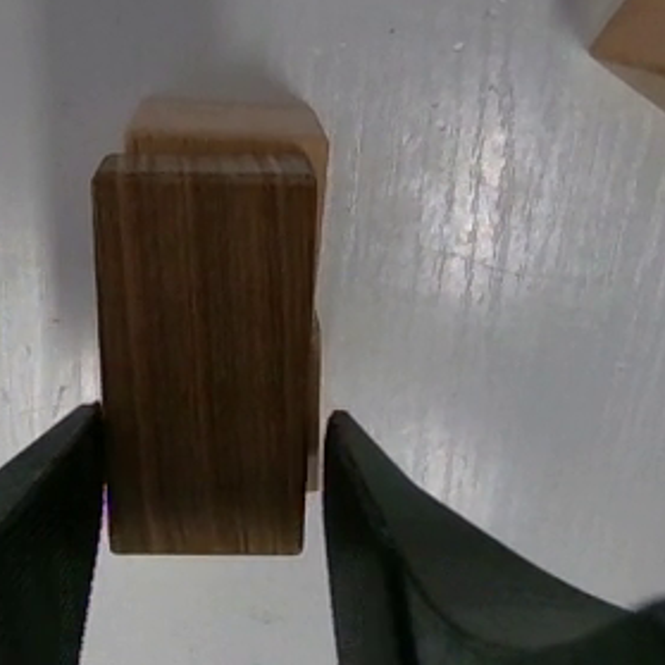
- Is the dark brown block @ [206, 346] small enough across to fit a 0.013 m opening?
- no
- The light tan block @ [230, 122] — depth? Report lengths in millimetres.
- 142 mm
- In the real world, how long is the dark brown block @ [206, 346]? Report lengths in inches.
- 2.4 in
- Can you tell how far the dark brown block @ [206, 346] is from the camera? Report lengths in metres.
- 0.132 m
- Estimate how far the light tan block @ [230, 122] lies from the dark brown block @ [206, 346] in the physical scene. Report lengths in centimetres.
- 3.5 cm
